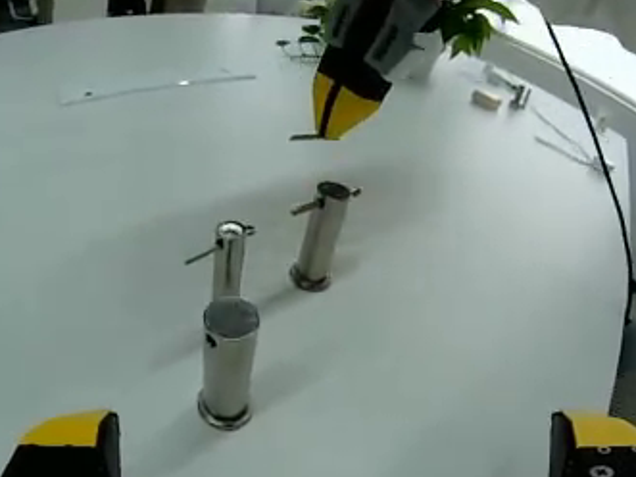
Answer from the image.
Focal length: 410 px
**Question:** Between point <193, 4> and point <83, 402>, what's closest to the camera?
(1) point <83, 402> (2) point <193, 4>
**Answer:** (1)

**Question:** How far is point <525, 56> from me, looking through this camera?
(1) 1958 millimetres (2) 3895 millimetres
**Answer:** (1)

**Question:** closer one? point <490, 262> / point <392, 424>
(1) point <392, 424> (2) point <490, 262>
**Answer:** (1)

**Question:** From this vantage point, how far off is point <308, 156>?
(1) 592 millimetres (2) 394 millimetres
**Answer:** (2)

**Question:** How far off is point <220, 356> from whoever took this picture?
(1) 135 millimetres (2) 81 millimetres
**Answer:** (1)

**Question:** distance from point <193, 4> to point <392, 424>?
(1) 3430 millimetres (2) 2435 millimetres (3) 4832 millimetres
**Answer:** (1)

